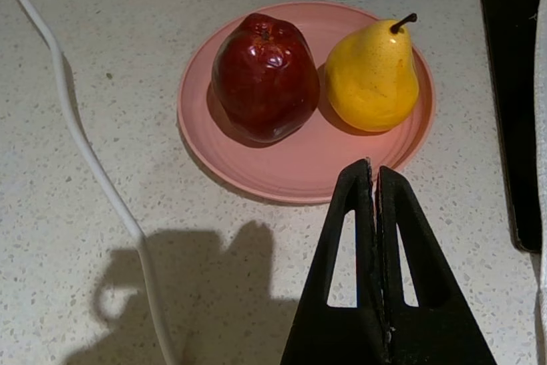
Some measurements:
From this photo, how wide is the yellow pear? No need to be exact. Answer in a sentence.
I'd say 63 mm.

